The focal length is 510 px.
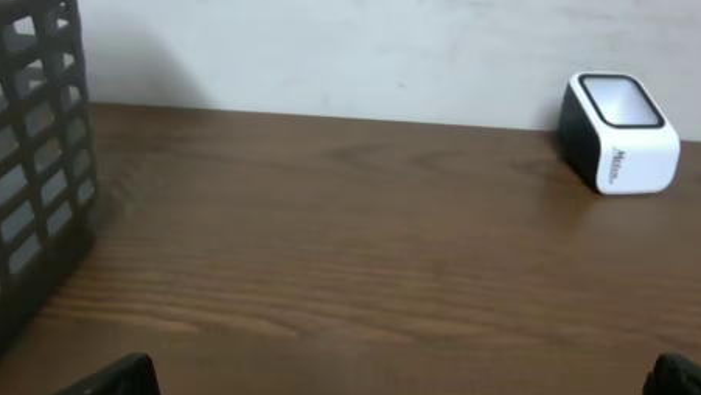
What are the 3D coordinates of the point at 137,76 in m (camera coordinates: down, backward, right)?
(-0.137, -0.599, -0.240)

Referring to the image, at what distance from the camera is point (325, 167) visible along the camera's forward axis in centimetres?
51.4

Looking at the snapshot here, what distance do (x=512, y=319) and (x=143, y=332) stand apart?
240 millimetres

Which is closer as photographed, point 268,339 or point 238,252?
point 268,339

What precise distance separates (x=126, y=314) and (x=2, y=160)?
0.118 meters

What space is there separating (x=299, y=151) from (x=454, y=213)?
18.6 centimetres

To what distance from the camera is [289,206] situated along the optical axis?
0.453 m

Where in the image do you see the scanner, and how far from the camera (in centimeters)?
[617,134], 45.3 centimeters

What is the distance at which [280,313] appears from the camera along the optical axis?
1.116 feet

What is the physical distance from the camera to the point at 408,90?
1.900 feet

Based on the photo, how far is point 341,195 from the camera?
0.471m

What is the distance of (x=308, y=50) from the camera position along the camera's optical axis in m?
0.562

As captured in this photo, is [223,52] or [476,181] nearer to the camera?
[476,181]

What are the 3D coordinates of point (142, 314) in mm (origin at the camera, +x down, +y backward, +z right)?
(76, -338, -134)

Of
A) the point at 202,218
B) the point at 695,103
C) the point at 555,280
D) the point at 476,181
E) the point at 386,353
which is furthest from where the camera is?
the point at 695,103

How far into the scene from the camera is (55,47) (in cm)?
31.4

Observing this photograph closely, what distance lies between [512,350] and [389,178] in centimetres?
22.9

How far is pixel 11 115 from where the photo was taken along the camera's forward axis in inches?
11.17
